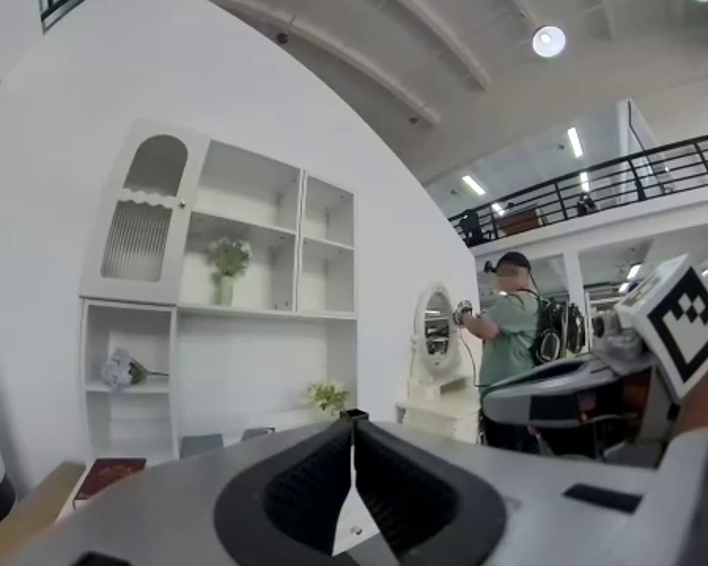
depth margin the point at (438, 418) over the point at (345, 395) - 1.0 feet
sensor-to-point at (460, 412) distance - 3.7 feet
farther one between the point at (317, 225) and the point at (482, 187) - The point at (482, 187)
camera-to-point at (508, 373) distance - 3.9 feet
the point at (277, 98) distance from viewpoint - 4.2 feet
